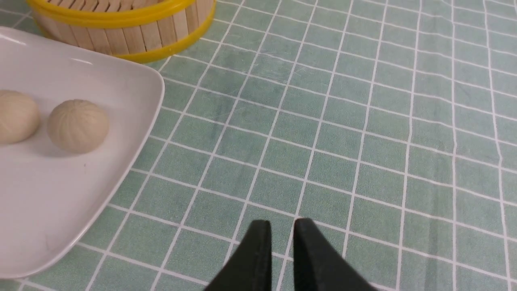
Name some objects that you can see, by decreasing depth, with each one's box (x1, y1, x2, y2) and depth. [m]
- yellow wooden basket: [27, 0, 215, 63], 0.398 m
- beige dough ball: [0, 90, 40, 144], 0.334 m
- beige dough ball: [47, 100, 109, 154], 0.324 m
- white tray: [0, 27, 164, 279], 0.324 m

